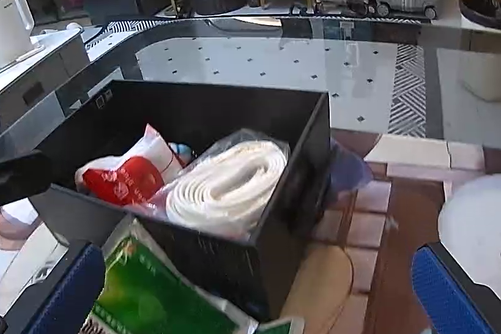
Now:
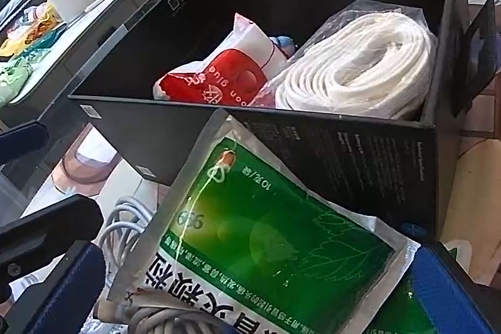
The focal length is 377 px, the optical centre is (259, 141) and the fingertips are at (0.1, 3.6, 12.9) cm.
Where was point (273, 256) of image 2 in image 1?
[153, 316]
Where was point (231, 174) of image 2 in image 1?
[131, 259]
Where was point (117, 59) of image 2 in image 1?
[51, 143]
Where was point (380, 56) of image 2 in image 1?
[248, 178]
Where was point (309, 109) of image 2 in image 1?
[184, 218]
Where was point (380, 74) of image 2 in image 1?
[243, 194]
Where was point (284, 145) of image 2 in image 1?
[166, 242]
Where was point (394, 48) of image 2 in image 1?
[261, 173]
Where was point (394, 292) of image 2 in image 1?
out of view
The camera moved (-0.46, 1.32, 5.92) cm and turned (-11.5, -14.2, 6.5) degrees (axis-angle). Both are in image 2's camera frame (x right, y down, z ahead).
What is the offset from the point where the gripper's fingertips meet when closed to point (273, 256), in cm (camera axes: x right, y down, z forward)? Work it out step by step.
Same point in image 1: (153, 316)
Lens distortion: too large to triangulate
Depth by eye: about 10.7 cm
Right of the camera = (x - centre x) * depth / focal length = (273 - 259) * 10.7 / 377 = 0.4 cm
Down from the camera = (y - centre y) * depth / focal length = (256 - 141) * 10.7 / 377 = 3.3 cm
From the fingertips = (right, down, depth) - fingertips = (0.4, 3.3, 10.7) - (0.1, 3.6, 12.9) = (0.3, -0.3, -2.2) cm
Between the fingers? yes
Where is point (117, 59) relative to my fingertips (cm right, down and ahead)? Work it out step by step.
Same point in image 1: (51, 143)
Lens distortion: too large to triangulate
Depth by eye: about 20.1 cm
Right of the camera: about -8.2 cm
Down from the camera: about -4.7 cm
From the fingertips = (right, down, depth) - fingertips = (-8.2, -4.7, 20.1) - (0.1, 3.6, 12.9) = (-8.3, -8.3, 7.2) cm
Between the fingers? no
